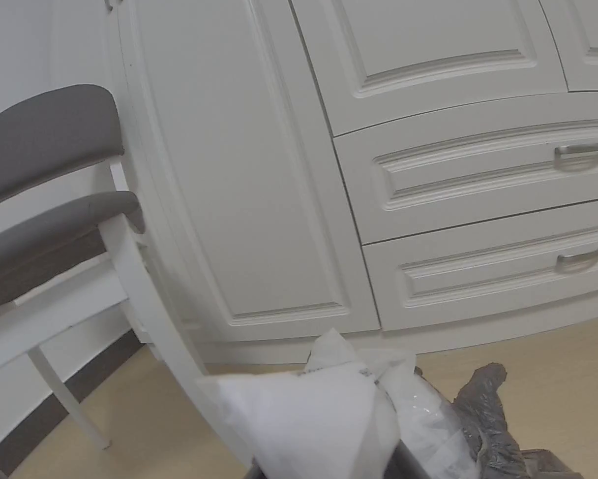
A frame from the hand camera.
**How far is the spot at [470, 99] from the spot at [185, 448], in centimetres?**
80.5 cm

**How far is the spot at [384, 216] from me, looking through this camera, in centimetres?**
40.0 cm

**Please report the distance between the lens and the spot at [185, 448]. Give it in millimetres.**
400 mm

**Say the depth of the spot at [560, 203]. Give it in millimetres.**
286 mm

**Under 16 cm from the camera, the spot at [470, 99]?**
no

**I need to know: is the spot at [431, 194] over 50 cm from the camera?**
no

